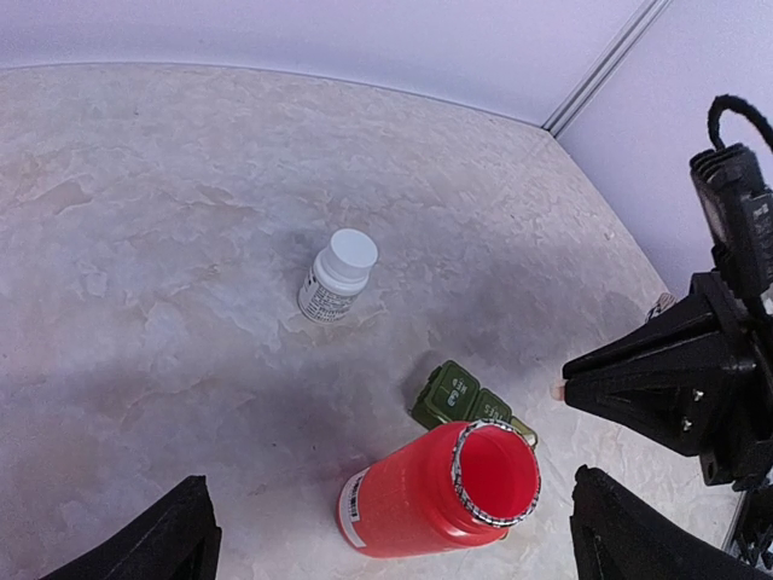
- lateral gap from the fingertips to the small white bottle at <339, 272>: 2.7 cm left.
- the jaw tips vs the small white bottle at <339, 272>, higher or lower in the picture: Lower.
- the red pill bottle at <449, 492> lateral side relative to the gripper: Right.
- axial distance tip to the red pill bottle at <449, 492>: 2.7 cm.
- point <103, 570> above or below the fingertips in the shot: Below.
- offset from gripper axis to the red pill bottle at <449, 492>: 2.0 cm right; 3.2 cm down.
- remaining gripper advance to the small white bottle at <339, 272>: 15.3 cm.
